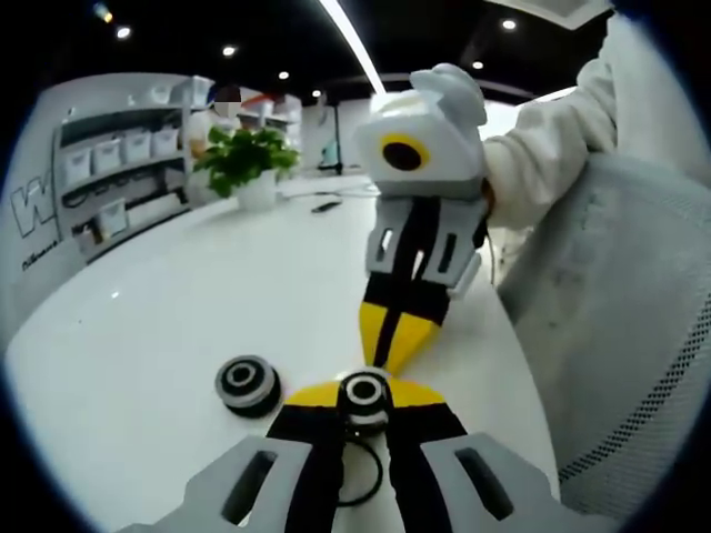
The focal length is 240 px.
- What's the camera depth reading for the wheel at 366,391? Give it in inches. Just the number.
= 4.9
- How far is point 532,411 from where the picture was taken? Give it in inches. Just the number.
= 4.1
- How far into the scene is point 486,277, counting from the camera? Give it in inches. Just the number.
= 10.3
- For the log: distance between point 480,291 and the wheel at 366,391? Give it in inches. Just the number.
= 6.9
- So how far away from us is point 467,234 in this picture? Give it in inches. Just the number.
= 5.2
